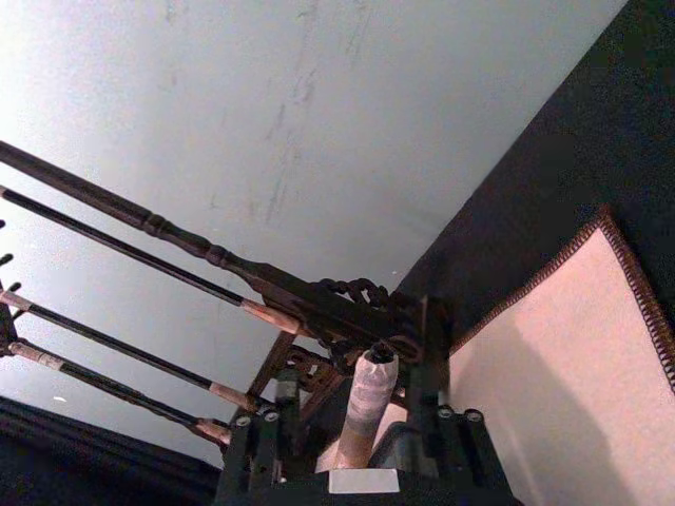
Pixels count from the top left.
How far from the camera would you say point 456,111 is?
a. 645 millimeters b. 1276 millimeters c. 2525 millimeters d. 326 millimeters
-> d.
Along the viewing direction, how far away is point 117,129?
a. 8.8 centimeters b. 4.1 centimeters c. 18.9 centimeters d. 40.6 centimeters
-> d.
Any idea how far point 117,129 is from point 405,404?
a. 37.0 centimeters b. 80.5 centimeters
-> a.
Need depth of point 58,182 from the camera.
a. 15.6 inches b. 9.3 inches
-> b.
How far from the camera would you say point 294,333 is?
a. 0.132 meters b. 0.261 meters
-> b.
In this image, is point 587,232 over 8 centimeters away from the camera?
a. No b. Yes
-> b.
